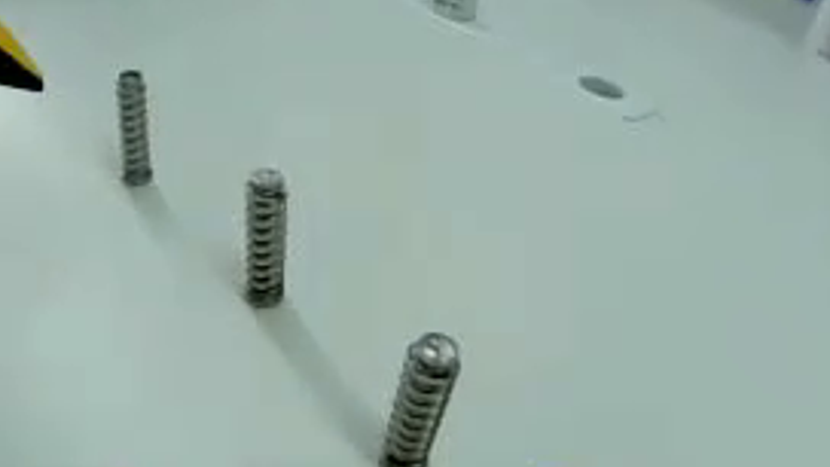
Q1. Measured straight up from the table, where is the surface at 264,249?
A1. roughly 2.8 centimeters

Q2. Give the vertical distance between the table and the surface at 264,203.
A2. roughly 5.0 centimeters

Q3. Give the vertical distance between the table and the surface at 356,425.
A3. roughly 0.0 centimeters

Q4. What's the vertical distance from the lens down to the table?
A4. roughly 18.2 centimeters

